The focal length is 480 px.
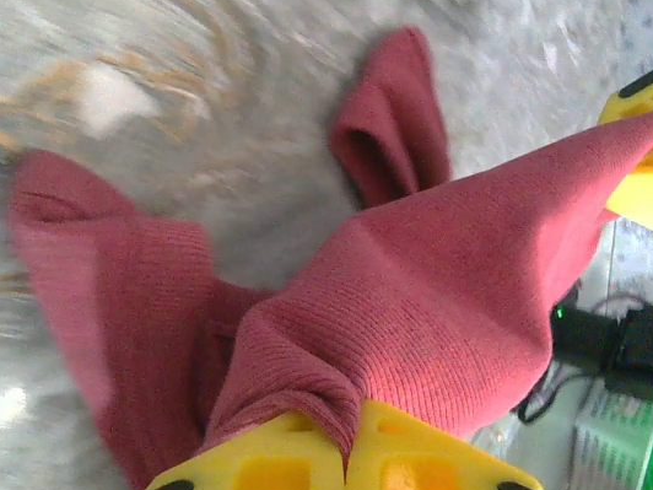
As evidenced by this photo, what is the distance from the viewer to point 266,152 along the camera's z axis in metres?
0.178

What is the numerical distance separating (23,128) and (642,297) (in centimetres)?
84.1

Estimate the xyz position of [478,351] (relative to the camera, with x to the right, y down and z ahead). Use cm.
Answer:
(3.6, 2.6, 11.4)

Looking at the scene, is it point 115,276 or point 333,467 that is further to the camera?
point 115,276

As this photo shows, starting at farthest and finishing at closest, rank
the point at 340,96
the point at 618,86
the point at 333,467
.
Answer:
the point at 618,86 > the point at 340,96 > the point at 333,467

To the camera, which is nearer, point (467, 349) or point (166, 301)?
point (467, 349)

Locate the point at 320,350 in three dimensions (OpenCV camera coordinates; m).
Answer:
(-0.001, 0.022, 0.099)

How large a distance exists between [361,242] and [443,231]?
0.024 m

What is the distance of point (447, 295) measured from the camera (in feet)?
0.404

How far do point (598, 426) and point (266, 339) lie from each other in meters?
0.804

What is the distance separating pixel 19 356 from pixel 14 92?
0.220ft

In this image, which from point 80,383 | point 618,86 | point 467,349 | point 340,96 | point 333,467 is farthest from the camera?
point 618,86

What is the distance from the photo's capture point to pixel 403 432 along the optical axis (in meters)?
0.077

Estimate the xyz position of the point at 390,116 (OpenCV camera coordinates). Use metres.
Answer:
(0.028, -0.057, 0.213)

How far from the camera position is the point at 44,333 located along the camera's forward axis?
0.131 m

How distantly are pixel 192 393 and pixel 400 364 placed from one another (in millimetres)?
85

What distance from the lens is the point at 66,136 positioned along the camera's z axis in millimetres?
126

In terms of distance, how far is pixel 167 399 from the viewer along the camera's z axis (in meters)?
0.151

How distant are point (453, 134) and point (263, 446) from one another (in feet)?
0.807

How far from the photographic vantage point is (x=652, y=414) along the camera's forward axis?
27.30 inches

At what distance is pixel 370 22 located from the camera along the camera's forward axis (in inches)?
8.19

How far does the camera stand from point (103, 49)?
12.9 cm
